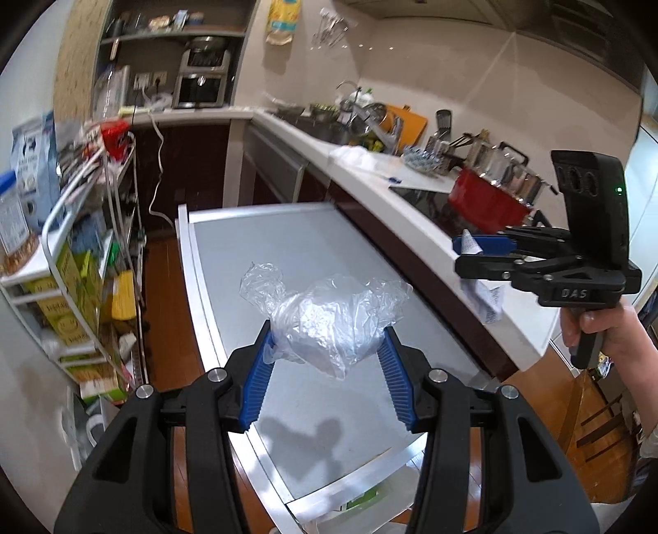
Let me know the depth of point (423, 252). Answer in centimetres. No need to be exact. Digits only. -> 41
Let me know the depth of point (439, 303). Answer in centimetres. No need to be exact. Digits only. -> 41
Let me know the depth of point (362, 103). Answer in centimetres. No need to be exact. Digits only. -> 115
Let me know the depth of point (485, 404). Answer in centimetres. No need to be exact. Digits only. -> 6
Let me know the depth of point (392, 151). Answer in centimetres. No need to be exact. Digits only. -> 101
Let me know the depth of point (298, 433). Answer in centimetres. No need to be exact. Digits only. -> 23
